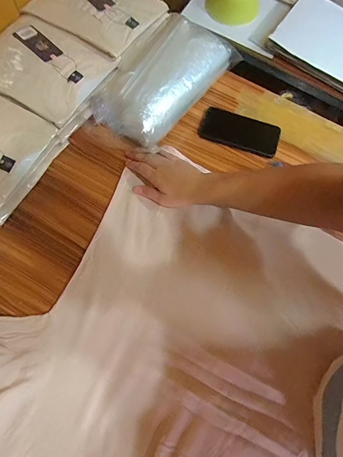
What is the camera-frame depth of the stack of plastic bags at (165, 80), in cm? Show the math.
Edges: (208, 30), (111, 129)
Physical span across the line of sight ≈ 29.1 cm
Apparent span = sqrt((208 - 111)^2 + (129 - 30)^2) = 139 px
Focal length ≈ 280 px
Distance = focal length * physical span / apparent span = 280 * 29.1 / 139 = 58.6 cm
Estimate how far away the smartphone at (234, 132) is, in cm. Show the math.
Edges: (200, 121), (278, 145)
Physical span across the line of sight ≈ 17.4 cm
Apparent span = sqrt((278 - 200)^2 + (145 - 121)^2) = 82 px
Distance = focal length * physical span / apparent span = 280 * 17.4 / 82 = 59.4 cm
